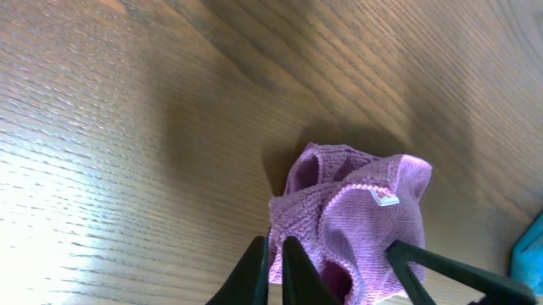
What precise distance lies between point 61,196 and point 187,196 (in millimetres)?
65

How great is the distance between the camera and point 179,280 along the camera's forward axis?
179mm

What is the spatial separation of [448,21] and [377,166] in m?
0.192

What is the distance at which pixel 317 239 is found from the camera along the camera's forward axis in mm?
164

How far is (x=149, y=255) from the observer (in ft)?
0.553

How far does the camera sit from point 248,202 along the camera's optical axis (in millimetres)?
194

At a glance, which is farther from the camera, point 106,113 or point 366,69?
point 366,69

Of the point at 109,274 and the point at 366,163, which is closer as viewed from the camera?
the point at 109,274

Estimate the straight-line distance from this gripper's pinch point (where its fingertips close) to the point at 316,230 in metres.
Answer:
0.074

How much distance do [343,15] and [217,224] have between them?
0.181 metres

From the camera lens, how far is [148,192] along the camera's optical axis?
0.164 meters

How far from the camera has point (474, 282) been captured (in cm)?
16.6

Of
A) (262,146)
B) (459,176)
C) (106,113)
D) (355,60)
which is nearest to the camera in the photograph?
(106,113)

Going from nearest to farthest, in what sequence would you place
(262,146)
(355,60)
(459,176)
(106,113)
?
(106,113) → (262,146) → (355,60) → (459,176)

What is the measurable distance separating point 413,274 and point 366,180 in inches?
3.19

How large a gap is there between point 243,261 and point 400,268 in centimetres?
15.8

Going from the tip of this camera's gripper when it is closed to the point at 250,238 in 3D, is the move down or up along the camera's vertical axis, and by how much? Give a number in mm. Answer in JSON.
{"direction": "down", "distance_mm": 28}

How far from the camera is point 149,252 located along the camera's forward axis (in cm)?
16.9

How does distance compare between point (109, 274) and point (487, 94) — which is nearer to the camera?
point (109, 274)

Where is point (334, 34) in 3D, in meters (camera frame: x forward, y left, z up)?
(0.209, -0.047, 0.091)

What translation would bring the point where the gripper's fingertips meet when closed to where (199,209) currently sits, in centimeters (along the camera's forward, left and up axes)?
(8.4, 4.7, -0.3)

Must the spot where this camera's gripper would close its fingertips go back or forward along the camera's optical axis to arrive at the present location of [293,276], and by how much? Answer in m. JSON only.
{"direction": "back", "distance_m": 0.028}

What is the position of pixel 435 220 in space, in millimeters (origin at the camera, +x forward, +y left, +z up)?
(299, -178, -74)

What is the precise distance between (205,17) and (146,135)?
8.0 cm

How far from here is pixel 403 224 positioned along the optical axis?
0.655ft

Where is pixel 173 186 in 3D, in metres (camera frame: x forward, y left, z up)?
(0.170, 0.062, -0.021)

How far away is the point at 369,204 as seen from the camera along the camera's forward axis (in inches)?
7.14
